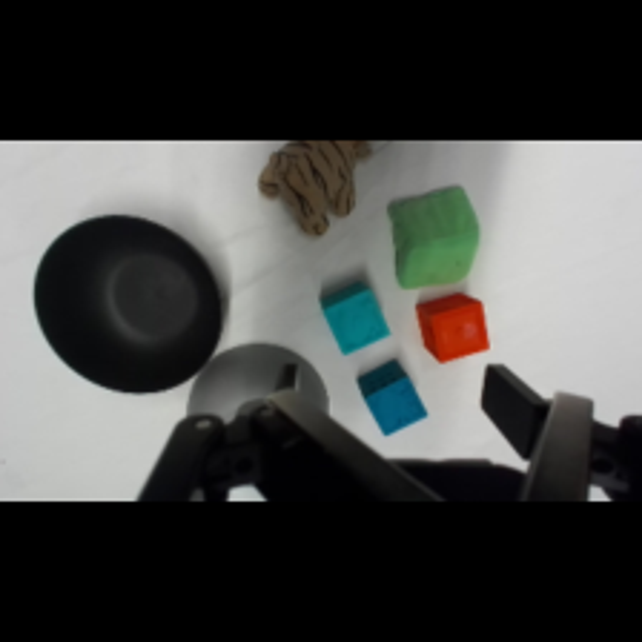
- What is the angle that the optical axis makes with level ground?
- 76°
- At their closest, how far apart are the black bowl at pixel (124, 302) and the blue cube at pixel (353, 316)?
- 0.106 m
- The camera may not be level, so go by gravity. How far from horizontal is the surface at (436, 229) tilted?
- 35°
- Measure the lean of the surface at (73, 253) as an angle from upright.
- 24°
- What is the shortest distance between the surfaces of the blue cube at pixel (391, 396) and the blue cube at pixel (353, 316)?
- 0.047 m
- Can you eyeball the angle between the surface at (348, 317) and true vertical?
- 89°
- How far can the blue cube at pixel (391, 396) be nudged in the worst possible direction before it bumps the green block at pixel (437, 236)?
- 0.091 m
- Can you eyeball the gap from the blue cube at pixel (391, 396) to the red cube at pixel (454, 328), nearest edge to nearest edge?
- 0.034 m
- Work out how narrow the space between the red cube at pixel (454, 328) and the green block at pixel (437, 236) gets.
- 0.017 m
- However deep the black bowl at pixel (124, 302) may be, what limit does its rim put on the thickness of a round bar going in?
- 0.166 m
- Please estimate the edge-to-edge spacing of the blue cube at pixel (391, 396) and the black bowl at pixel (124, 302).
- 0.168 m
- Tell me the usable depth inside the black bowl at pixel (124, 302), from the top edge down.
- 0.055 m
